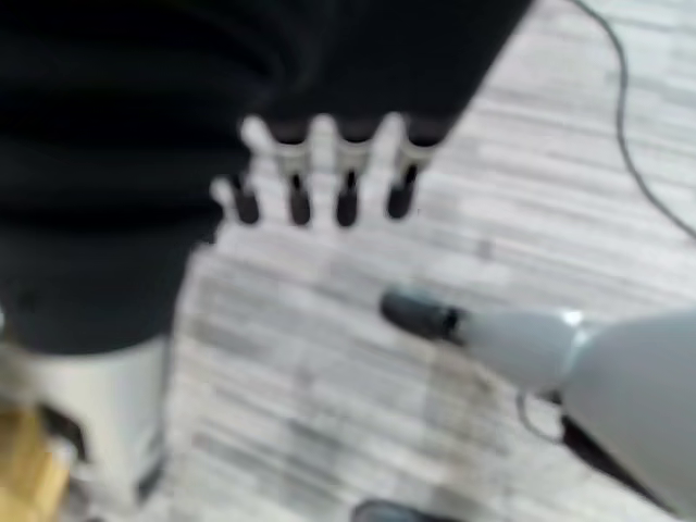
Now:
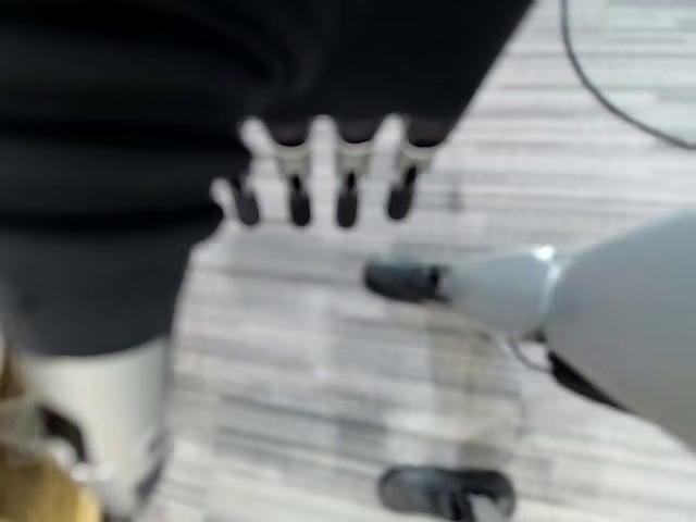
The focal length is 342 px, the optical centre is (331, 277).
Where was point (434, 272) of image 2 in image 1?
[452, 313]
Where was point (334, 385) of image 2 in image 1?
[330, 403]
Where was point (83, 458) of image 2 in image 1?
on the gripper
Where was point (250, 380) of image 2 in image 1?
[248, 379]
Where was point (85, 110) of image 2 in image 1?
on the gripper
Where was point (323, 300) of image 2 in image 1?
[337, 317]
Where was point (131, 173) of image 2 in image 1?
on the gripper
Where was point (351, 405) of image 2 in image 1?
[343, 426]
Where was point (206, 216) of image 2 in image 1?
on the gripper
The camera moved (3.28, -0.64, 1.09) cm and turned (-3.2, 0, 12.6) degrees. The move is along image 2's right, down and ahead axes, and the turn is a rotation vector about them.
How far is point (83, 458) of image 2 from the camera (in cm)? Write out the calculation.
Same point in image 1: it moves with the camera, so can't triangulate
Depth by eye ≈ 15.5 cm
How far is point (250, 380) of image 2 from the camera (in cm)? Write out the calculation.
Same point in image 1: (248, 379)
Lens distortion: small
With the camera's turn undone = (248, 379) rotated by (3.2, 0, -12.6) degrees = (271, 374)
Shift in x = 271 − 250 = 21 px
Pixels from centre = 271 − 331 = -60 px
Depth = (focal length × move right − pixels from centre × move ahead) ÷ shift = (342 × 3.28 − (-60) × 1.09) ÷ 21 = (1121.76 − (-65.4)) ÷ 21 = 1187.16 ÷ 21 = 56.5 cm
